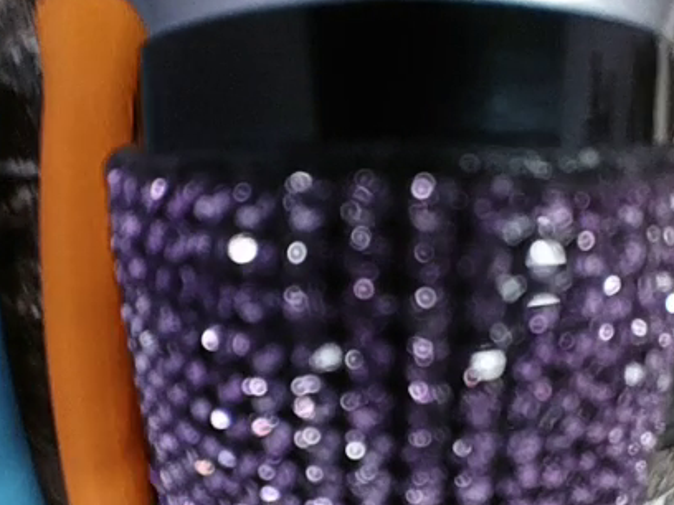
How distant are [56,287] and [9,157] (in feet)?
0.265

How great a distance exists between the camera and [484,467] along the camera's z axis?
1.93 inches

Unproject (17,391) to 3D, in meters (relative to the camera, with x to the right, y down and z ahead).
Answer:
(-0.126, 0.052, 0.194)

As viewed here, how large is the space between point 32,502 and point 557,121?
7.85 inches

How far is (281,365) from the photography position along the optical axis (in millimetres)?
50

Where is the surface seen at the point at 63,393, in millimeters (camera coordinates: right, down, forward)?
(-90, 44, 166)

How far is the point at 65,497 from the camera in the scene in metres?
0.187

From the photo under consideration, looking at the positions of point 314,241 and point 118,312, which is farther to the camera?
point 118,312

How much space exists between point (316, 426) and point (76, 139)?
163mm

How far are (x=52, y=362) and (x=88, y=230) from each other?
45 mm

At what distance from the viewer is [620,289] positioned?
4.6 centimetres

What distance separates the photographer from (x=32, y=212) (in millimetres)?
208

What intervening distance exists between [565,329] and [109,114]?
0.176m

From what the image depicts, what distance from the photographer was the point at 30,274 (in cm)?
20.3

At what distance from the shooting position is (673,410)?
0.626 ft

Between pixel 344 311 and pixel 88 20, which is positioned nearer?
pixel 344 311

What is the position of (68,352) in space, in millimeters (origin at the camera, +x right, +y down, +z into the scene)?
(-87, 31, 168)

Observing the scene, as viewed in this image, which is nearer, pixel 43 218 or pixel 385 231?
pixel 385 231

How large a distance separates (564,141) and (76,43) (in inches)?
7.21

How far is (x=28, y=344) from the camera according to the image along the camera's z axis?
0.198 meters

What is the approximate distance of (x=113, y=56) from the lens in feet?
0.600
